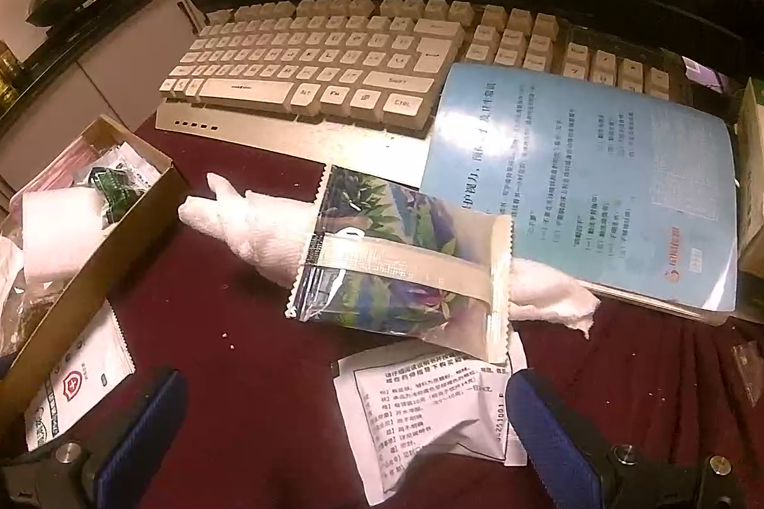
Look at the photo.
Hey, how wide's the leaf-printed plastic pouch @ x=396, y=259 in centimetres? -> 8.6 cm
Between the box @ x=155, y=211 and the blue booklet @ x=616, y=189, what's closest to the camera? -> the blue booklet
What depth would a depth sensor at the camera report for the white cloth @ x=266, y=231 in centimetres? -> 15.9 cm
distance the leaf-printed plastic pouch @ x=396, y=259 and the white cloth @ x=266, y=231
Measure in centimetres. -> 5.5 cm
